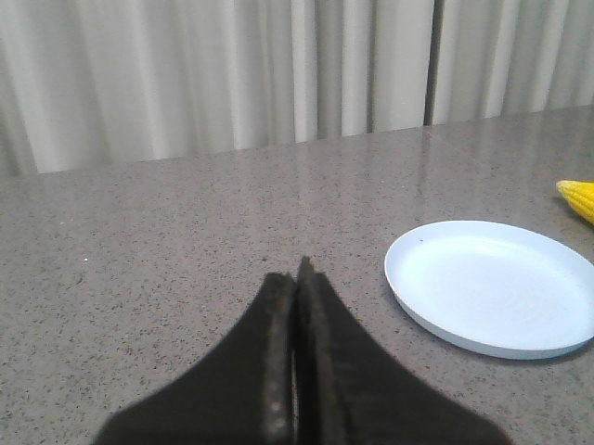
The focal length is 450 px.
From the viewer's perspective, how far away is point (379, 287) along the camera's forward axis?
1.384 ft

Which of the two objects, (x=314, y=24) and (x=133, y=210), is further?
(x=314, y=24)

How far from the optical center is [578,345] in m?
0.332

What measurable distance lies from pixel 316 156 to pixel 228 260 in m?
0.307

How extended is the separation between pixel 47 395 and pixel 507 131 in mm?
762

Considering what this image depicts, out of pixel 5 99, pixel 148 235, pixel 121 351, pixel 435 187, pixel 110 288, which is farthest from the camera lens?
pixel 5 99

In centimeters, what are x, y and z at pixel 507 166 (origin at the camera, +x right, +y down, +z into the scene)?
(30.2, -5.1, 66.0)

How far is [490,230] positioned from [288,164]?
32.2 cm

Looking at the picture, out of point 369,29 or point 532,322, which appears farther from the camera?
point 369,29

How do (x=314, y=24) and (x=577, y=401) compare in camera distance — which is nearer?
(x=577, y=401)

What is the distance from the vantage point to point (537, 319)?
374mm

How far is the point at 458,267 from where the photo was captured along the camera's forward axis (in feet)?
1.444

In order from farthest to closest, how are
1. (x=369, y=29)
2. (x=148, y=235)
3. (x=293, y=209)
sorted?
(x=369, y=29) → (x=293, y=209) → (x=148, y=235)

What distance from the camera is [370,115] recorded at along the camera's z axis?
0.844 metres

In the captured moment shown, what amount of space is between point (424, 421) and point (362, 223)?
18.56 inches

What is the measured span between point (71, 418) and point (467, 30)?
0.805 metres

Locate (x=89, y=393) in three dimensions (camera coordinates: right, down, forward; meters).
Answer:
(-0.149, 0.137, 0.328)

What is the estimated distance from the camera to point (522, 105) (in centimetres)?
89.7

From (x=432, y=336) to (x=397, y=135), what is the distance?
1.607ft

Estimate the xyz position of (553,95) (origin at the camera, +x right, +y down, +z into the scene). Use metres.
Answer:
(0.501, -0.210, 0.899)

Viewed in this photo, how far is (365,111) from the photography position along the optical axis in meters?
0.816

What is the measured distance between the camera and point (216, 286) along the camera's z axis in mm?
434

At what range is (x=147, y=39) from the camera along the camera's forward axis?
0.659m
